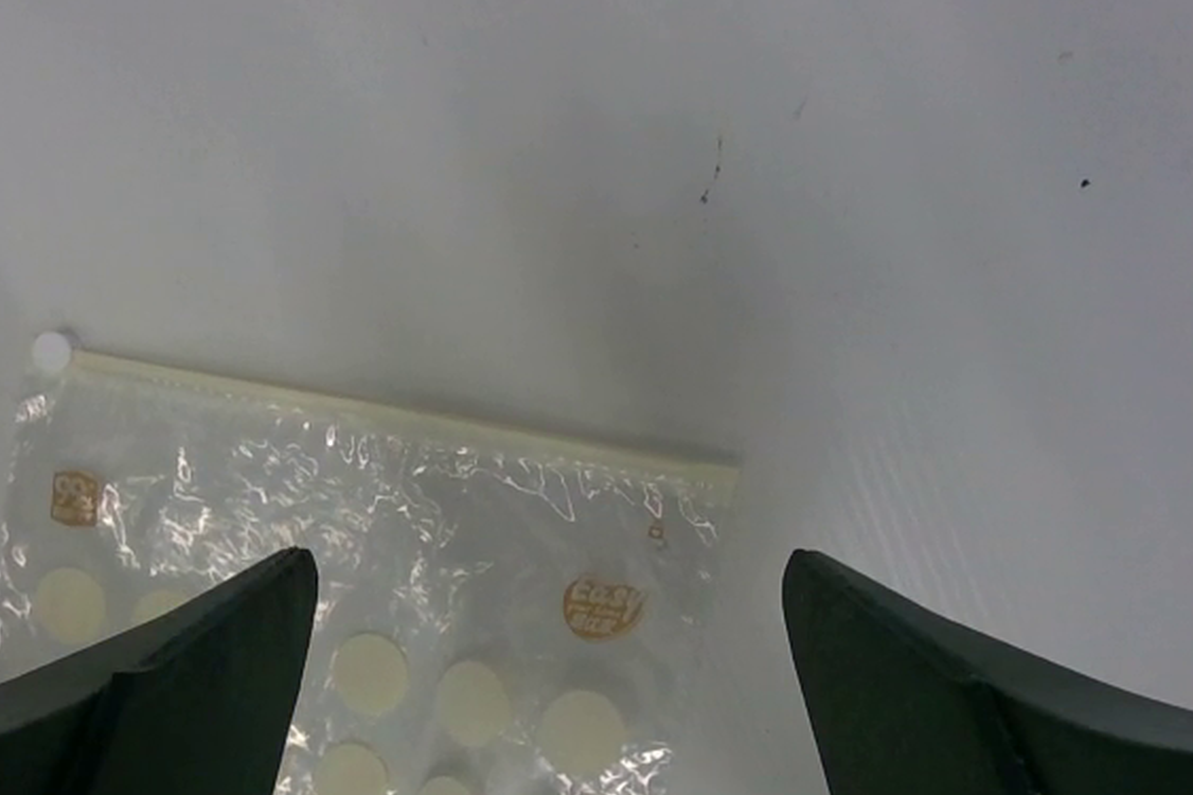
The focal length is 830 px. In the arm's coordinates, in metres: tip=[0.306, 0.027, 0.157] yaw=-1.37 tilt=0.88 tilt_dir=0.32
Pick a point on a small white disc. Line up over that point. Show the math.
Small white disc: pixel (369, 675)
Going straight down, the gripper lands at: (610, 519)
Error right in the picture ≈ -0.088 m
Error up in the picture ≈ -0.059 m
Picture right, in the arm's axes = (cos(yaw), sin(yaw)) = (cos(-1.37), sin(-1.37)) = (0.199, -0.980)
Picture up, in the arm's axes = (-sin(yaw), cos(yaw)) = (0.980, 0.199)
Move = error right × picture right + error up × picture up = -0.088 × (0.199, -0.980) + (-0.059) × (0.980, 0.199) = (-0.075, 0.074) m
Goal = tip + move = (0.306, 0.027) + (-0.075, 0.074) = (0.231, 0.101) m
Length of the move = √((-0.075)² + 0.074²) = 0.105 m
Lined up before moving (within 0.02 m)? 0.105 ≥ 0.02, so no
